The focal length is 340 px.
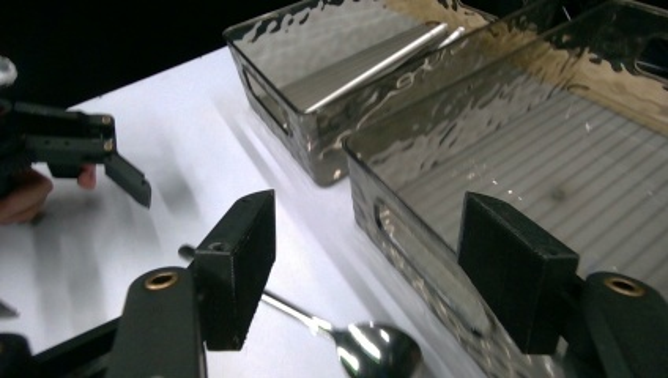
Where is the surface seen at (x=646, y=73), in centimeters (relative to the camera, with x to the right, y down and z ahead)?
(24.9, -9.2, 27.1)

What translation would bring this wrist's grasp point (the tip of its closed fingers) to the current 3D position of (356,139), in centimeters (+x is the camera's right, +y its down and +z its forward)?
(0.5, -3.6, 8.9)

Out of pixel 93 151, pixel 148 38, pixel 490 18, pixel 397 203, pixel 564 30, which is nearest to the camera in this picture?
pixel 397 203

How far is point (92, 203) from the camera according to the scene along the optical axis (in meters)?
0.298

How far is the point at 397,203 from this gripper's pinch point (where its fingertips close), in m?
0.059

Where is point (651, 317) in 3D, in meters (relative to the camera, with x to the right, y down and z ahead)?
(0.052, 0.021, 0.056)

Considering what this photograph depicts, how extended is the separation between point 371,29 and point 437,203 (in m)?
0.238

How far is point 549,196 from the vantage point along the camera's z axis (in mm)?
244

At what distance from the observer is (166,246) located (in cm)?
25.9

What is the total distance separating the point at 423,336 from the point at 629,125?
250mm

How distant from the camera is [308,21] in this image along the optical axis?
1.118ft

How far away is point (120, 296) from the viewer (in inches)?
9.32

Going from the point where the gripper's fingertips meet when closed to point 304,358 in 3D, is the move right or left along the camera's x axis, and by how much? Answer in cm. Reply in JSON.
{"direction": "left", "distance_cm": 2.5}

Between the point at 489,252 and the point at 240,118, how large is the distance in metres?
0.307

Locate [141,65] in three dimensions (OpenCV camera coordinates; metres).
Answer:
(-0.264, -0.170, 0.467)

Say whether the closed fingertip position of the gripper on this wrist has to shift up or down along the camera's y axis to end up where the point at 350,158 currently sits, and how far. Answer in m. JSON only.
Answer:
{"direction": "up", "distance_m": 0.023}

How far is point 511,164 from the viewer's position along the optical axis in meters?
0.267

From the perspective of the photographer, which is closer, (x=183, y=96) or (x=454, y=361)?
(x=454, y=361)

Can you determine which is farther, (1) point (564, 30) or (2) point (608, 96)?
(2) point (608, 96)

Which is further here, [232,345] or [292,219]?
[292,219]

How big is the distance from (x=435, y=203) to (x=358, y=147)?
0.084 meters

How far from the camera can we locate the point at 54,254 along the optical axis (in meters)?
0.267

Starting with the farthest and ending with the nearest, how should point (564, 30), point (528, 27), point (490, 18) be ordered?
point (490, 18), point (528, 27), point (564, 30)

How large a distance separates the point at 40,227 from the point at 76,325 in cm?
11.3

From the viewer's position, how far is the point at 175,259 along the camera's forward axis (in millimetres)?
251

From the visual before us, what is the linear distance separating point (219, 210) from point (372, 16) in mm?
269

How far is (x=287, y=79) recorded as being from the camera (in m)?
0.367
